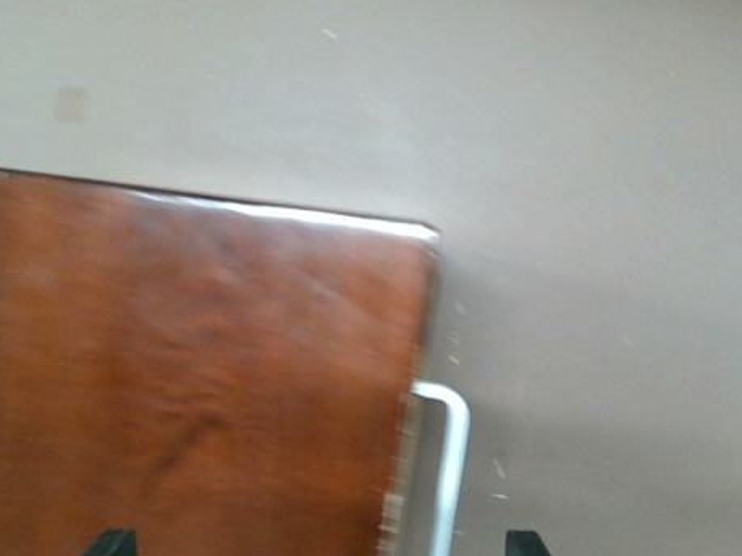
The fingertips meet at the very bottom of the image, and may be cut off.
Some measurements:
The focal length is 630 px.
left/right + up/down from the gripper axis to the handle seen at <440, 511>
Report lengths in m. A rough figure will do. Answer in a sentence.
It's 0.08 metres to the right and 0.14 metres down in the gripper's frame.
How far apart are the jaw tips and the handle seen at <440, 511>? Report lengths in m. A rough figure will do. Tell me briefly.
About 0.39 metres from the handle seen at <440, 511>.
